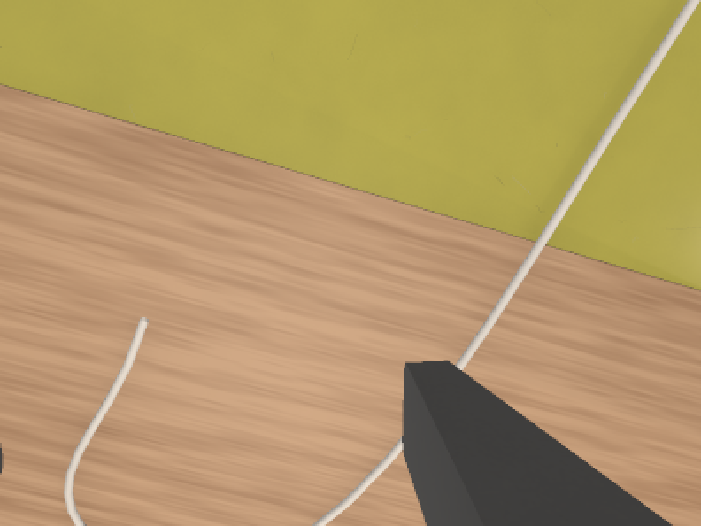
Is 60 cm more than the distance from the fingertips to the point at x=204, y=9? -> Yes
